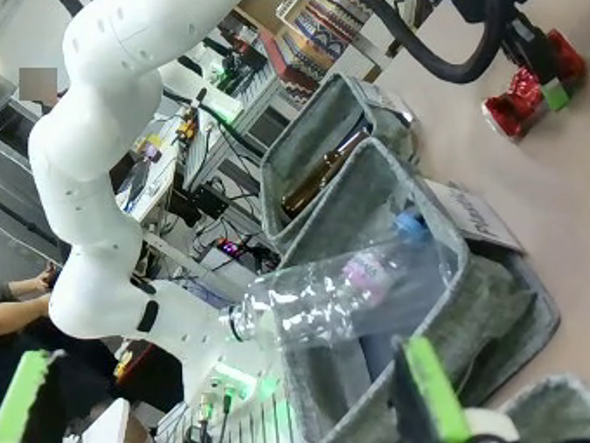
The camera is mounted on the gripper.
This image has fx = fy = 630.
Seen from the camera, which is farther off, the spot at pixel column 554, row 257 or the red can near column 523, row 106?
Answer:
the red can near column 523, row 106
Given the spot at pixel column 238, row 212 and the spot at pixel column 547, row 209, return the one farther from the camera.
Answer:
the spot at pixel column 238, row 212
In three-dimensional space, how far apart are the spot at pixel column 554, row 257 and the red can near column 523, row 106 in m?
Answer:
0.187 m
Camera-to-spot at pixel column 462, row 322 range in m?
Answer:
0.455 m
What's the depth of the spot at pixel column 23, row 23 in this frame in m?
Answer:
4.732 m
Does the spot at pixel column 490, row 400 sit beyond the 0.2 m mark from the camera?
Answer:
yep
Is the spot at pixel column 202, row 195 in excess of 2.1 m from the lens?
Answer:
yep
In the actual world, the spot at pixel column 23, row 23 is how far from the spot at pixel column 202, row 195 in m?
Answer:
3.152 m
